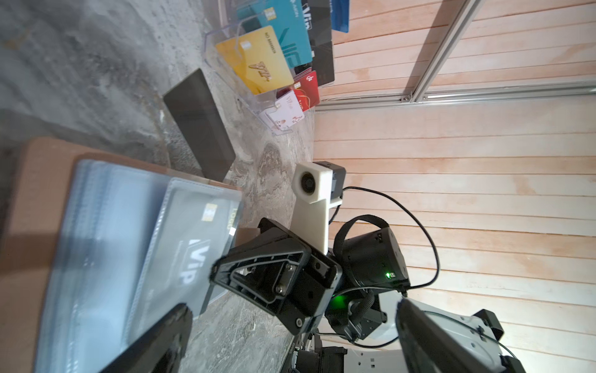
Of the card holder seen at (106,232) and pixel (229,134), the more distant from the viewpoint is pixel (229,134).
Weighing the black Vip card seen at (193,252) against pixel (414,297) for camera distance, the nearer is the black Vip card seen at (193,252).
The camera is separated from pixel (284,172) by 42.6 cm.
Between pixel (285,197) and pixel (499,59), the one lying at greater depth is pixel (499,59).
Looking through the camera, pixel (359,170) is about 84.3 cm away.
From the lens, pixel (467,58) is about 62.0 cm away.
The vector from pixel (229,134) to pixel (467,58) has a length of 77.7 cm.
